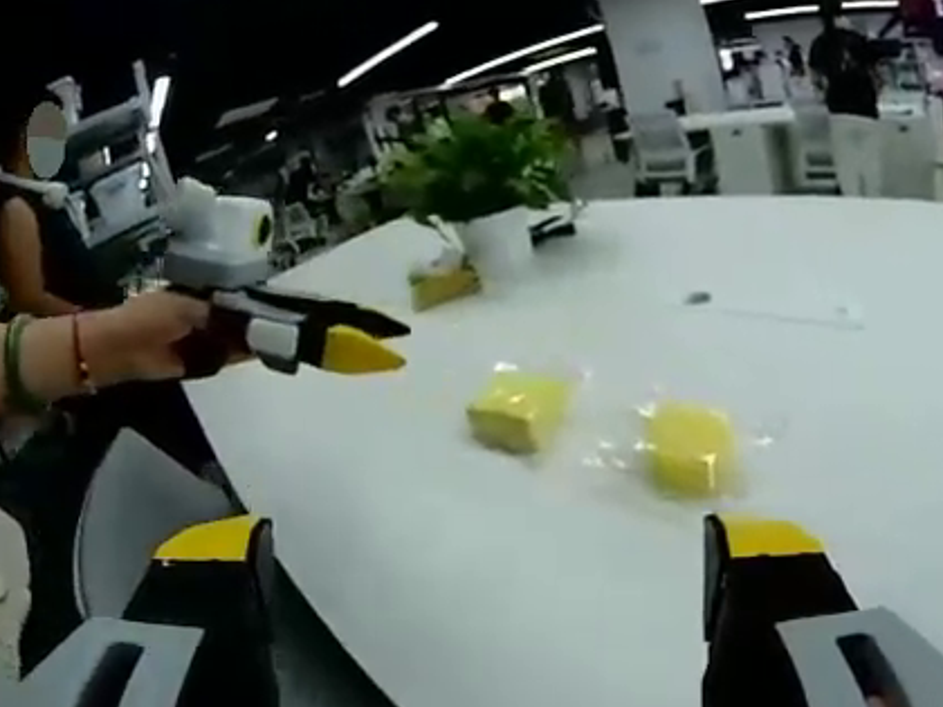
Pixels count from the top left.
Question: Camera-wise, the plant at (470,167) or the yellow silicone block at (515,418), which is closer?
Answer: The yellow silicone block

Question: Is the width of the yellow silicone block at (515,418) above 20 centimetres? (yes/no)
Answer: No

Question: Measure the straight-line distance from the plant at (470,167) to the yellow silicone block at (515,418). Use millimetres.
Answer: Around 569 millimetres

